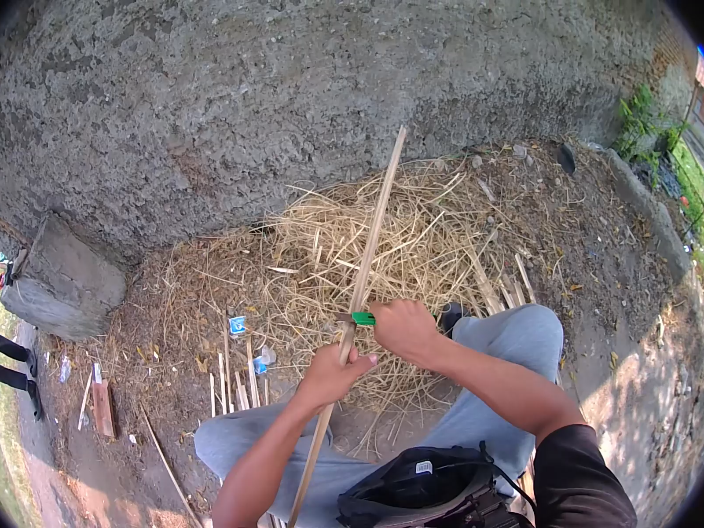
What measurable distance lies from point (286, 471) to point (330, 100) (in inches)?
36.66

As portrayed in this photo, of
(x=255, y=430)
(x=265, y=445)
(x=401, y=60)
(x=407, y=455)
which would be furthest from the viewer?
(x=401, y=60)

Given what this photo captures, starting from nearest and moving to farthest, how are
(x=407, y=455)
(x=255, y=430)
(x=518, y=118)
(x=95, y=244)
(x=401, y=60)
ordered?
(x=407, y=455) < (x=255, y=430) < (x=401, y=60) < (x=95, y=244) < (x=518, y=118)

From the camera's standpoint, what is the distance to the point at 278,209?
3.438ft

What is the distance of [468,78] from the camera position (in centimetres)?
76.0

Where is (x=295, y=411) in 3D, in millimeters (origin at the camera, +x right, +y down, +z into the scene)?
(-71, 190, 309)

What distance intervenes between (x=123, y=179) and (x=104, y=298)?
0.55 m

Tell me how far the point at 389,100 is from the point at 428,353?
0.80 m

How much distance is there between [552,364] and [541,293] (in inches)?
24.91

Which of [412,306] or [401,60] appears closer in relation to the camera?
[412,306]

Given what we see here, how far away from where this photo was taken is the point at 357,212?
907mm

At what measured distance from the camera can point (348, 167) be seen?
1.00 m

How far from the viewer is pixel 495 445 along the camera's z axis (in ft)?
1.05

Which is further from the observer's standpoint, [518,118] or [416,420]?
[518,118]

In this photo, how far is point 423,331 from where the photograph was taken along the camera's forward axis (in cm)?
37.1

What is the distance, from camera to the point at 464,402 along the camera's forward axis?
389 mm

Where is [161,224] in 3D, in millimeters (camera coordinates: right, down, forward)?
(-769, -162, 896)

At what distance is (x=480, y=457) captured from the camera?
28.2 centimetres

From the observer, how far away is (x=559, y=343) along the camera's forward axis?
334mm

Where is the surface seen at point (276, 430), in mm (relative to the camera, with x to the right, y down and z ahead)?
(-96, 218, 297)

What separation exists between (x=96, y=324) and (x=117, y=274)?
11.01 inches

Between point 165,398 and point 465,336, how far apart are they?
1.10 m

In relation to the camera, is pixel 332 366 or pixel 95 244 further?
pixel 95 244
